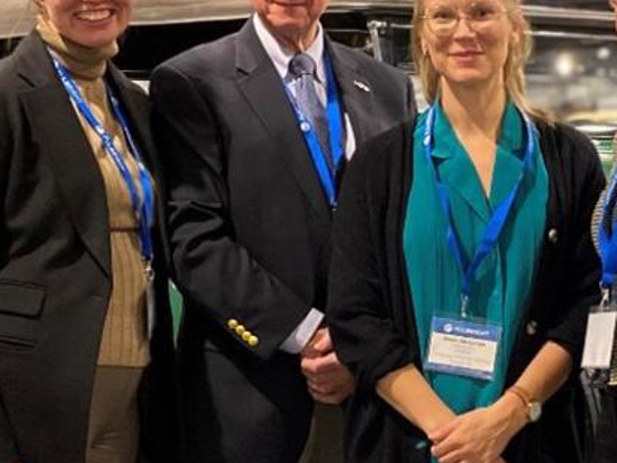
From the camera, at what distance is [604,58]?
4.28m

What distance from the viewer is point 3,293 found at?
2.01m

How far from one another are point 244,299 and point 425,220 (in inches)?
11.7

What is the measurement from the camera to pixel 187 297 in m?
2.12

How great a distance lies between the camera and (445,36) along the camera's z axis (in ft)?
6.38

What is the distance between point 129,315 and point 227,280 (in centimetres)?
16

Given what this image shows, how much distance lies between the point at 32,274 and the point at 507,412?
688 mm

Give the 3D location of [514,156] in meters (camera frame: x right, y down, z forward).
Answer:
(0.30, -0.11, 1.99)

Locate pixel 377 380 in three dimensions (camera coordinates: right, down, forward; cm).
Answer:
(10, 21, 198)

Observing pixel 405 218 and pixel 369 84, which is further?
pixel 369 84

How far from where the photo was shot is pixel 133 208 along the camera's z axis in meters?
2.13

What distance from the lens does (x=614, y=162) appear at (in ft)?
6.51

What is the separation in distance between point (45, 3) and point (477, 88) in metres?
0.64

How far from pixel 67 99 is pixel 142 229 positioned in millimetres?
225

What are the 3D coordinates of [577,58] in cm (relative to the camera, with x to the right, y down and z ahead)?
(81, -52, 414)

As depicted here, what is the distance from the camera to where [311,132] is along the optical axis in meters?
2.18

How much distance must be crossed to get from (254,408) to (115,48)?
591 millimetres

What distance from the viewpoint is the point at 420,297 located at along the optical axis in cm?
197

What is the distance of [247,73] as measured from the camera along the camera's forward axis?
2190 mm
